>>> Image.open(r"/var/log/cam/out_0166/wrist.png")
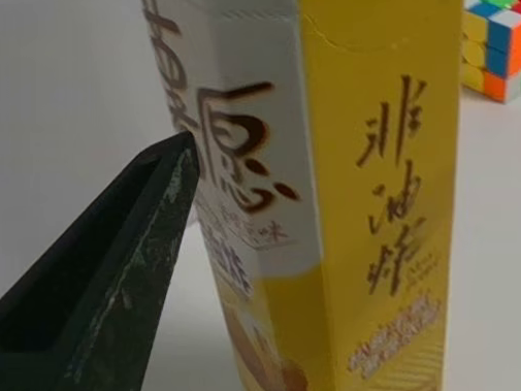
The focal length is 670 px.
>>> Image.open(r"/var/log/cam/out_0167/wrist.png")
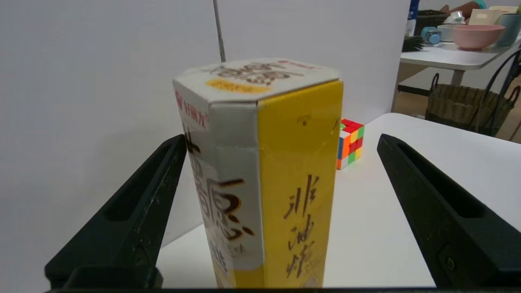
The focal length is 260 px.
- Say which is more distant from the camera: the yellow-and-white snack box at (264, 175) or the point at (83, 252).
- the yellow-and-white snack box at (264, 175)
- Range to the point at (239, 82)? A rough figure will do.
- about 96 millimeters
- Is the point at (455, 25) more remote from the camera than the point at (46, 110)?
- yes
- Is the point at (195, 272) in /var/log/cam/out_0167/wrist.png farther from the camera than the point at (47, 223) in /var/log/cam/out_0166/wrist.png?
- no
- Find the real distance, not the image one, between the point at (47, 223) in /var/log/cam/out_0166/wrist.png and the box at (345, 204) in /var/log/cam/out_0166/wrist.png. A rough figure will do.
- about 220 millimeters
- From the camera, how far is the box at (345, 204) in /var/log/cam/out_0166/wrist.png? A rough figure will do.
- about 143 millimeters
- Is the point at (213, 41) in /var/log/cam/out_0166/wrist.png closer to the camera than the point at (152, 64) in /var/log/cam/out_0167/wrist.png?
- yes
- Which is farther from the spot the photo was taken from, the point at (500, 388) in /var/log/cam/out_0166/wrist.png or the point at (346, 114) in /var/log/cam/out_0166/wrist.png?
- the point at (500, 388) in /var/log/cam/out_0166/wrist.png
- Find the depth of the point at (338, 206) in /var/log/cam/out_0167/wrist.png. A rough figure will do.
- about 353 millimeters
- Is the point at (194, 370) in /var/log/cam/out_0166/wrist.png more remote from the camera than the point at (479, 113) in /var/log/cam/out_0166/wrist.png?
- no
